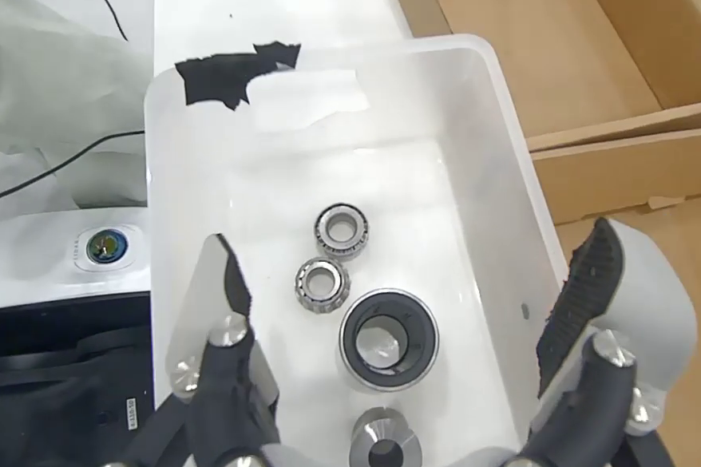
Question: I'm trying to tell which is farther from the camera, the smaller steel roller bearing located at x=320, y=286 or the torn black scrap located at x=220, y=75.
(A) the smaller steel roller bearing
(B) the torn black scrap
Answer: A

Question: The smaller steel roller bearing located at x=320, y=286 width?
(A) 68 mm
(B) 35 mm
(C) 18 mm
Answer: B

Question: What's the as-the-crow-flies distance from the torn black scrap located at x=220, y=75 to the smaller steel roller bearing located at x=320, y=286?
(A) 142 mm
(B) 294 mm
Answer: A

